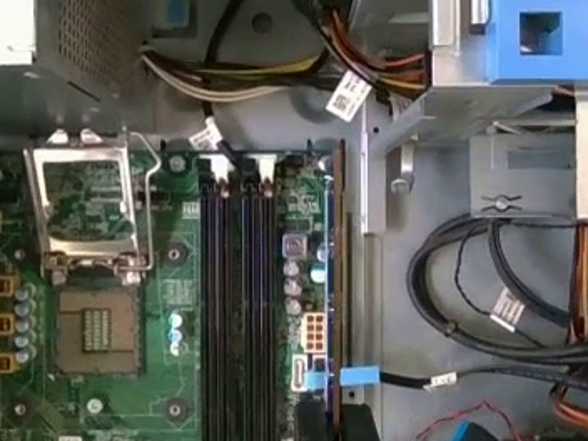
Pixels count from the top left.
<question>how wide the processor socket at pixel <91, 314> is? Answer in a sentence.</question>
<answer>I'd estimate 3.9 cm.</answer>
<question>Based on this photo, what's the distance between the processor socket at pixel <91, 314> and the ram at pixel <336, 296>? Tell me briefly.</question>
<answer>Around 11.8 cm, point to point.</answer>
